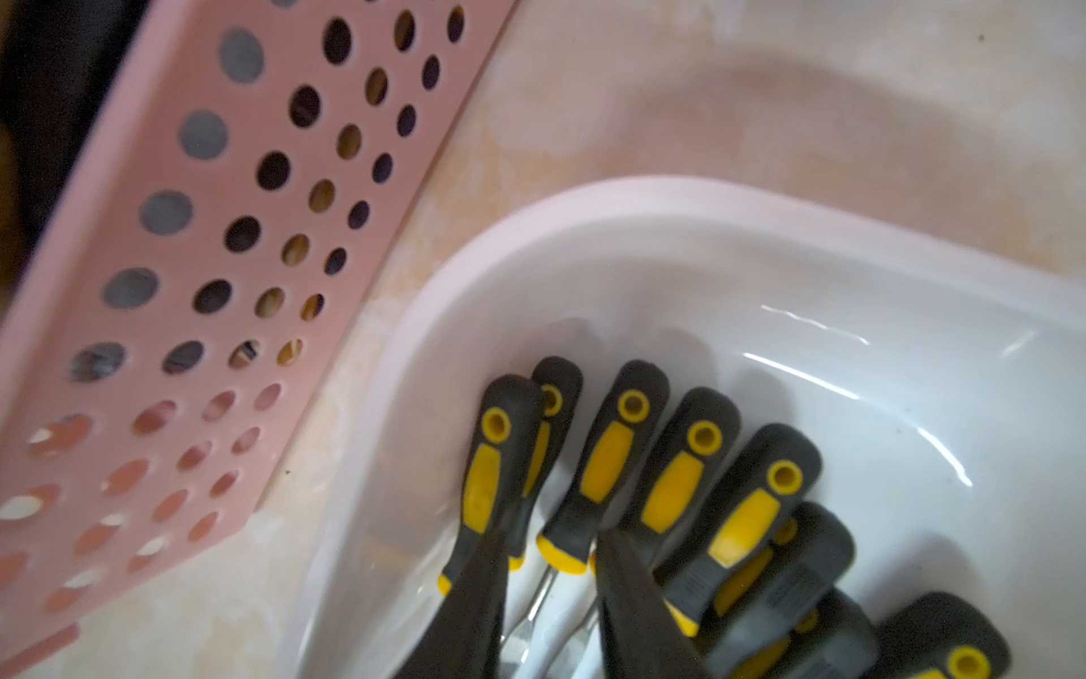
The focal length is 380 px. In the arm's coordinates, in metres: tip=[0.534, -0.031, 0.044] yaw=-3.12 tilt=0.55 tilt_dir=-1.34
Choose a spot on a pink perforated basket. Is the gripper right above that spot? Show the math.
Pink perforated basket: at (176, 295)
Spot straight below the gripper: (556, 524)
Offset right in the image ≈ -0.070 m
Offset up in the image ≈ 0.057 m
Image right, in the arm's axes = (cos(yaw), sin(yaw)) = (cos(-3.12), sin(-3.12)) = (-1.000, -0.022)
Image up, in the arm's axes = (-sin(yaw), cos(yaw)) = (0.022, -1.000)
Move = offset right × image right + offset up × image up = -0.070 × (-1.000, -0.022) + 0.057 × (0.022, -1.000) = (0.071, -0.055) m
Target = tip + move = (0.534, -0.031) + (0.071, -0.055) = (0.605, -0.086) m
Distance to move = √(0.071² + (-0.055)²) = 0.090 m
Lined up (within 0.02 m)? 0.090 ≥ 0.02, so no
